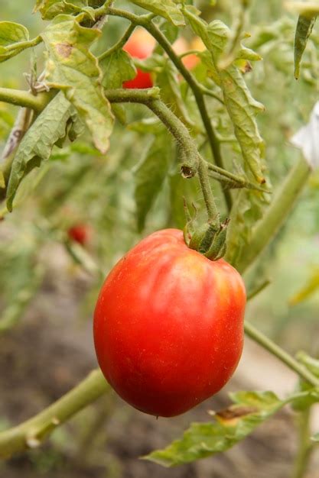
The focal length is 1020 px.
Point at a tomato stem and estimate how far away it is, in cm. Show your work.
Position in the image: (187, 77)
Edge pixels: (118, 8), (231, 205)
Span in the image = √((231 - 118)² + (205 - 8)²) = 227 px
Physical span ≈ 11.3 cm
Depth = focal length · physical span / span in the image = 1020 · 11.3 / 227 = 50.8 cm
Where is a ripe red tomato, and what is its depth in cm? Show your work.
Position in the image: (169, 325)
Edge pixels: (160, 415), (178, 230)
Span in the image = √((178 - 160)² + (415 - 230)²) = 186 px
Physical span ≈ 7.9 cm
Depth = focal length · physical span / span in the image = 1020 · 7.9 / 186 = 43.3 cm
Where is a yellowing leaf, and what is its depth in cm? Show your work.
Position in the image: (78, 75)
Edge pixels: (55, 17), (105, 151)
Span in the image = √((105 - 55)² + (151 - 17)²) = 143 px
Physical span ≈ 5.8 cm
Depth = focal length · physical span / span in the image = 1020 · 5.8 / 143 = 41.4 cm
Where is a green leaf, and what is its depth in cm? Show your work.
Position in the image: (232, 92)
Edge pixels: (189, 7), (264, 181)
Span in the image = √((264 - 189)² + (181 - 7)²) = 189 px
Physical span ≈ 8.3 cm
Depth = focal length · physical span / span in the image = 1020 · 8.3 / 189 = 44.8 cm
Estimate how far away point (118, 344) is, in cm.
43.5
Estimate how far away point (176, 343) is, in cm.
43.0
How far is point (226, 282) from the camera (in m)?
0.445
